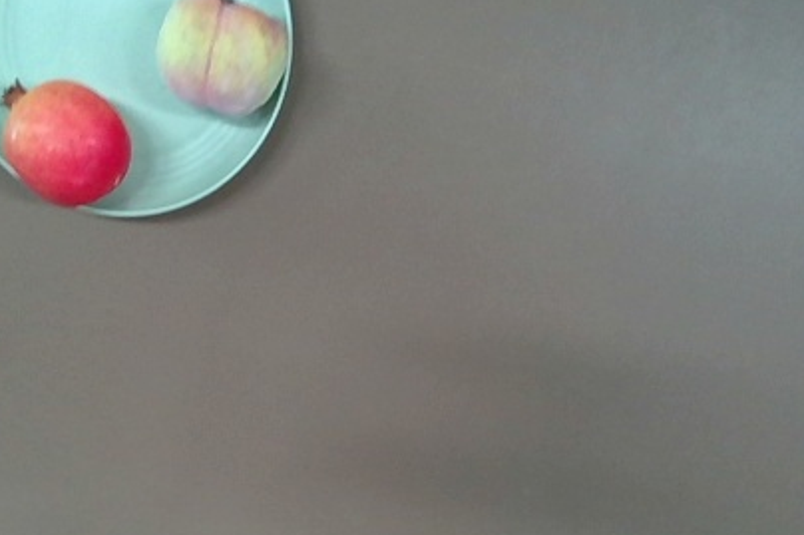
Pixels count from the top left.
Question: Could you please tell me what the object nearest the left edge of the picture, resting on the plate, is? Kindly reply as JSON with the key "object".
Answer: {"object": "pomegranate"}

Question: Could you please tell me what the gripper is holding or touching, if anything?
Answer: Nothing; no gripper is visible.

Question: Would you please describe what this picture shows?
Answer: A light teal plate holding a red pomegranate and a yellowish-pink peach sits at the top left of a plain grey-brown surface that is otherwise empty.

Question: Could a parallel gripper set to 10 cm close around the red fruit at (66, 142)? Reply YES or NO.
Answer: YES.

